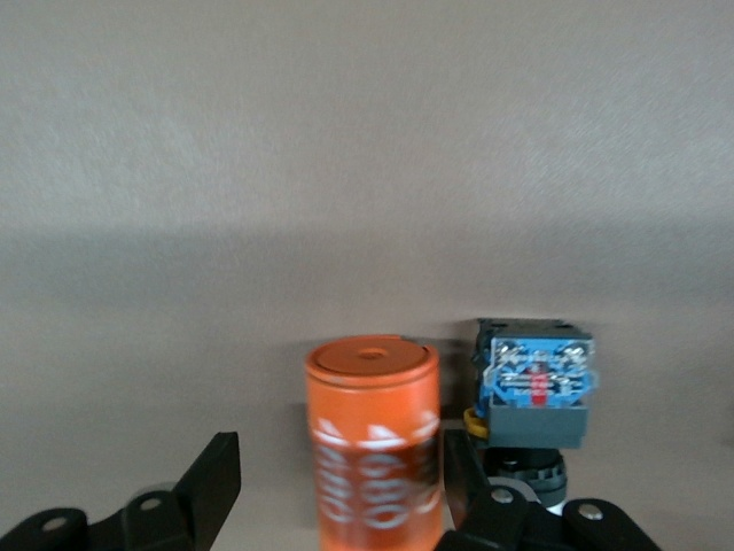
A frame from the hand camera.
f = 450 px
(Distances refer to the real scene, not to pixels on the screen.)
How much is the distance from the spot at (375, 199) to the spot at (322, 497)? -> My estimate is 4.2 inches.
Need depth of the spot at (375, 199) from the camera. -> About 6.5 inches.
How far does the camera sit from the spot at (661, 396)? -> It's roughly 6.7 inches from the lens.
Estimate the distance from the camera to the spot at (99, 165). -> 6.6 inches or so.
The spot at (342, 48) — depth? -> Depth: 6.2 inches.
